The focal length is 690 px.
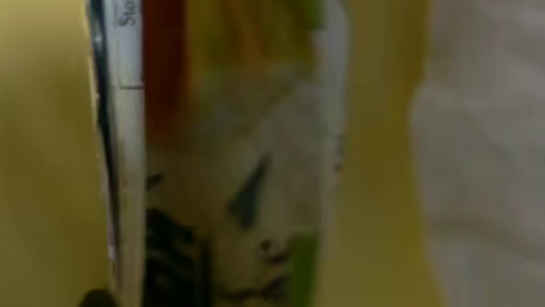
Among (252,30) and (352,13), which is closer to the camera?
(252,30)

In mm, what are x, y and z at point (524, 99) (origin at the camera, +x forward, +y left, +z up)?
(114, -37, 9)

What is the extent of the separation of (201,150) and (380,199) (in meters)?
0.035

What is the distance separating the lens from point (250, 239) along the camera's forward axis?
0.090 metres

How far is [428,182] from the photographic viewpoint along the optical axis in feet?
0.366

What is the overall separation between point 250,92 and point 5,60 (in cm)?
3.5

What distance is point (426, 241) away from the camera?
0.112 meters

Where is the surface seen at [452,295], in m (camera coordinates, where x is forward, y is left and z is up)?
(0.114, -0.026, -0.021)

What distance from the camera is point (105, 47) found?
7.8 cm

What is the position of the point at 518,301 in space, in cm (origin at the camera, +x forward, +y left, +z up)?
(11.7, -3.6, -2.2)

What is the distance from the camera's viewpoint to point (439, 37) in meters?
0.110

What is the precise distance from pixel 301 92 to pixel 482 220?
4.1cm

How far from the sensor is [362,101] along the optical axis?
0.107 m

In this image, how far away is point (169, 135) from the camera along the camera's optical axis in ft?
0.275

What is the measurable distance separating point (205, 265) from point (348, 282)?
0.028 m

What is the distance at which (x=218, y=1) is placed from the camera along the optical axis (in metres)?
0.082

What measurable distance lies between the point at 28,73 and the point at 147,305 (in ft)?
0.117

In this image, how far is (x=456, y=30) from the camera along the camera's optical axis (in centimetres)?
11.0
